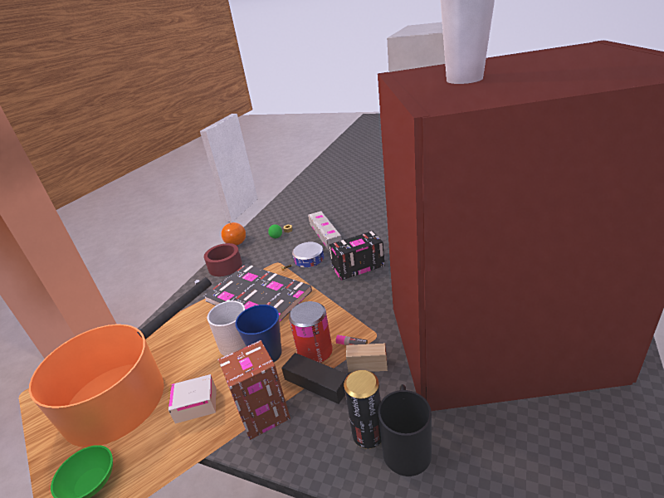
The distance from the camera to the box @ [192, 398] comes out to 77.8 cm.
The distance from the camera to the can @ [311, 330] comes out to 81.0 cm.
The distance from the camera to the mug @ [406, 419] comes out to 69.3 cm.
